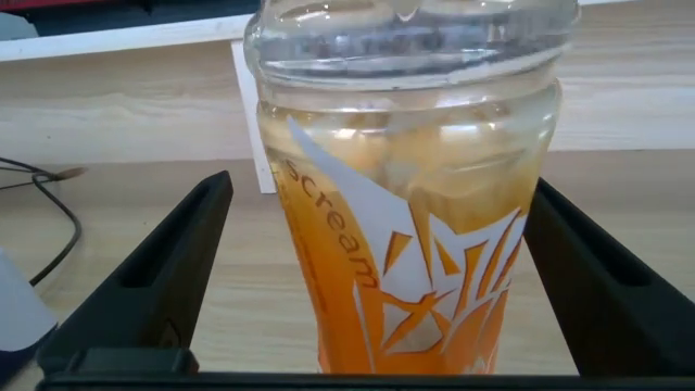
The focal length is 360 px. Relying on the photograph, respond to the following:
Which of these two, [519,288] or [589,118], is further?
[589,118]

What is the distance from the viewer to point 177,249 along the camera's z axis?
0.083 meters

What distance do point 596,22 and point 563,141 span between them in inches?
4.90

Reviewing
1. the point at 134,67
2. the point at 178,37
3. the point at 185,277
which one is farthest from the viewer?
the point at 134,67

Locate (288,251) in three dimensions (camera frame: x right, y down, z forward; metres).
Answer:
(-0.049, 0.046, 0.295)

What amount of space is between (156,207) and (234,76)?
188 mm

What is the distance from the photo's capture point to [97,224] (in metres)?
0.371

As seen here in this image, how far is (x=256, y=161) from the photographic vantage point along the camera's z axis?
0.383 meters

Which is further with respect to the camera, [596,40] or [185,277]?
[596,40]

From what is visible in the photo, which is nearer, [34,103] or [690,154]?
[690,154]

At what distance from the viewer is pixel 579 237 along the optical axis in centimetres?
9.1

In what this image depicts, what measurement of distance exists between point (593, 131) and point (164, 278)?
18.04 inches

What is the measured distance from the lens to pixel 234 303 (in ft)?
0.811

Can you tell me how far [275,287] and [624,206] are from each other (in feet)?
0.990

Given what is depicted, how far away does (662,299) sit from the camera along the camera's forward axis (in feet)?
0.234

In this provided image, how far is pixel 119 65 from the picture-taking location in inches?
18.39

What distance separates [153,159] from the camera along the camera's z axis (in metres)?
0.532

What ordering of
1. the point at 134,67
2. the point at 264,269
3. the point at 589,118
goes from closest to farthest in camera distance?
the point at 264,269, the point at 589,118, the point at 134,67

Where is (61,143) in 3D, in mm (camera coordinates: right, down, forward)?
(-443, -81, 544)

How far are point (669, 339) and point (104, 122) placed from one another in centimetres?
62.5

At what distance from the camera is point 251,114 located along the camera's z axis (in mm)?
358

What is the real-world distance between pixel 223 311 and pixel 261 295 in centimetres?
2.7

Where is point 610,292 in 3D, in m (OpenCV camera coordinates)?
(0.055, 0.020, 0.074)
